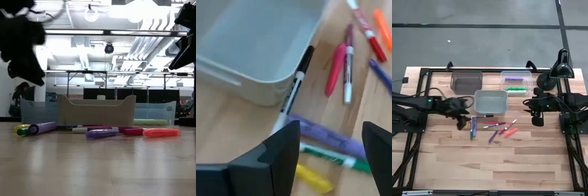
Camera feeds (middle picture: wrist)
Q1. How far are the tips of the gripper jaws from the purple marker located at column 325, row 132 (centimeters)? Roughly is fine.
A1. 12 cm

